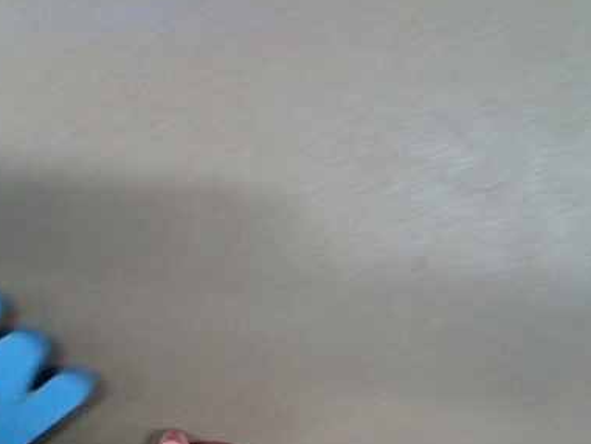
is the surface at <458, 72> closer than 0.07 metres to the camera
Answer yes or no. no
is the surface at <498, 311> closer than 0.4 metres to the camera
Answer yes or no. yes
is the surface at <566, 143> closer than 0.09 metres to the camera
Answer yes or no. no
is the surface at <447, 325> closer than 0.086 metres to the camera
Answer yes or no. no
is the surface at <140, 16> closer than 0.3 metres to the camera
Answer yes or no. yes
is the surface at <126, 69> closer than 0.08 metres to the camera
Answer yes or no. no
